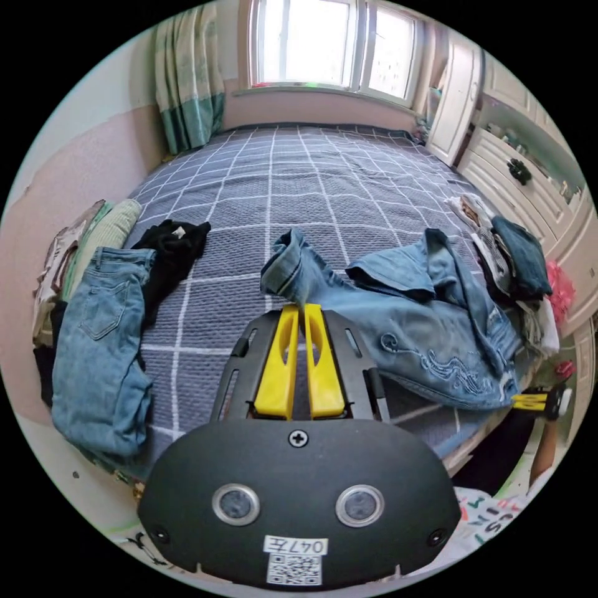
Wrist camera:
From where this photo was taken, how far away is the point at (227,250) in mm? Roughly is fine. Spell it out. Three hundred seventy-eight millimetres
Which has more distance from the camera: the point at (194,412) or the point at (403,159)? The point at (403,159)
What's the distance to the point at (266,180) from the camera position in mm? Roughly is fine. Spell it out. Five hundred twenty-seven millimetres
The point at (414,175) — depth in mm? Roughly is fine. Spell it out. Six hundred eighty-five millimetres
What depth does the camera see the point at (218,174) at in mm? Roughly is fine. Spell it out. Five hundred seventy-six millimetres
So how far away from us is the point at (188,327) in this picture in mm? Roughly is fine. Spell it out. Two hundred ninety-three millimetres
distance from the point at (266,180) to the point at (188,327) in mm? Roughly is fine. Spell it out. Five hundred forty-three millimetres
